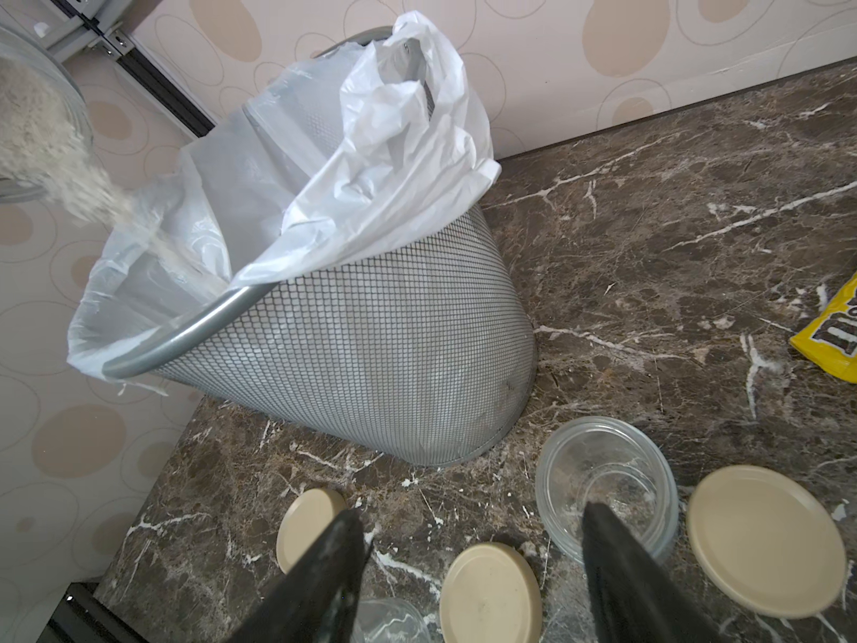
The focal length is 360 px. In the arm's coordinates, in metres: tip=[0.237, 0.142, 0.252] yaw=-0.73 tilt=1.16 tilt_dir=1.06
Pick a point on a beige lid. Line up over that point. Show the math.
Beige lid: pixel (765, 541)
Spot straight below the gripper: (619, 581)
Offset right in the image ≈ 0.097 m
Offset up in the image ≈ 0.017 m
Image right, in the arm's axes = (cos(yaw), sin(yaw)) = (cos(-0.73), sin(-0.73)) = (0.745, -0.667)
Image up, in the arm's axes = (-sin(yaw), cos(yaw)) = (0.667, 0.745)
Move = offset right × image right + offset up × image up = 0.097 × (0.745, -0.667) + 0.017 × (0.667, 0.745) = (0.084, -0.052) m
New position = tip + move = (0.237, 0.142) + (0.084, -0.052) = (0.321, 0.090) m
Distance to move = √(0.084² + (-0.052)²) = 0.099 m
Already lined up (within 0.02 m)? 0.099 ≥ 0.02, so no
